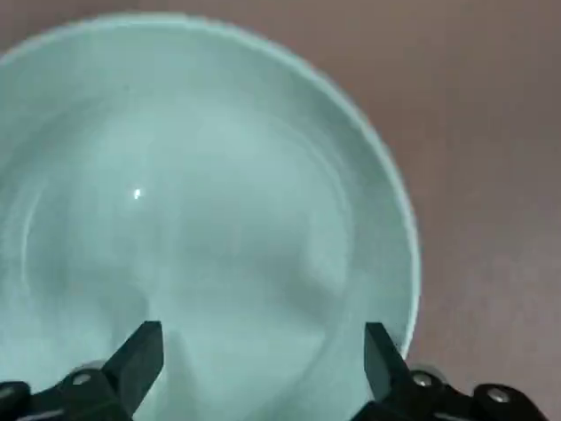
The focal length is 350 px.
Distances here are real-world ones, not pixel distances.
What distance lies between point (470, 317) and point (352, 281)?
6.3cm

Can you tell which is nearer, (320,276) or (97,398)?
(97,398)

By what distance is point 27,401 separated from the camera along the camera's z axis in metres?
0.094

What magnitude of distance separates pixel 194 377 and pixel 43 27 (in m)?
0.168

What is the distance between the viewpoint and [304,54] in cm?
14.5

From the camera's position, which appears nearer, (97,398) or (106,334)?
(97,398)

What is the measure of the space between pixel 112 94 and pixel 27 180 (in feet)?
0.176

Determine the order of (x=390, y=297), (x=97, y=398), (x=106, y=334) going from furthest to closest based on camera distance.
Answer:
(x=106, y=334), (x=390, y=297), (x=97, y=398)

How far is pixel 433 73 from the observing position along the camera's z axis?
0.484ft

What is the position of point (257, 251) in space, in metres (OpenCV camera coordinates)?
(-0.011, 0.020, 0.164)

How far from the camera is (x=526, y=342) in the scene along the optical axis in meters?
0.167

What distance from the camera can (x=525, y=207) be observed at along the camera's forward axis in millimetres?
157

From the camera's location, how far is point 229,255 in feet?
0.538

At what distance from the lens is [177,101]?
14.7cm

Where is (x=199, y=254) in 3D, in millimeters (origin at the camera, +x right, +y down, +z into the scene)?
(-39, 21, 164)

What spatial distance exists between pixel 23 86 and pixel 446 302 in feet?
0.648

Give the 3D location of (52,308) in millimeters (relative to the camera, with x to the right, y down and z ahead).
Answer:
(-108, 47, 162)

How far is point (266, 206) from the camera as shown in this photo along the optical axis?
6.31 inches

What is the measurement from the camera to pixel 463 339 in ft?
0.547

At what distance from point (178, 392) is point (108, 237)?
82mm

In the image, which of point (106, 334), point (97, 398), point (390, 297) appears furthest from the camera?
point (106, 334)

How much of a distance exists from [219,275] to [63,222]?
75 mm
